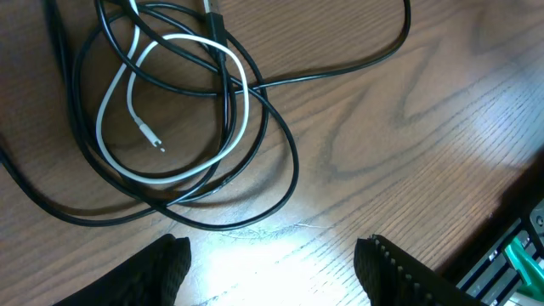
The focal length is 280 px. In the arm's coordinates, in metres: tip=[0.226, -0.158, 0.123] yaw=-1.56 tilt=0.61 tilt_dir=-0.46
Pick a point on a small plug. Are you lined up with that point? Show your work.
Small plug: pixel (154, 139)
Where the gripper would land if lowered straight down: (222, 207)
Offset right in the picture ≈ -0.052 m
Offset up in the picture ≈ 0.053 m
Picture right, in the arm's axes = (cos(yaw), sin(yaw)) = (cos(-1.56), sin(-1.56)) = (0.011, -1.000)
Picture up, in the arm's axes = (-sin(yaw), cos(yaw)) = (1.000, 0.011)
Move = offset right × picture right + offset up × picture up = -0.052 × (0.011, -1.000) + 0.053 × (1.000, 0.011) = (0.052, 0.053) m
Goal = tip + move = (0.226, -0.158) + (0.052, 0.053) = (0.278, -0.105) m
Distance to move = √(0.052² + 0.053²) = 0.074 m
Lined up (within 0.02 m)? 0.074 ≥ 0.02, so no
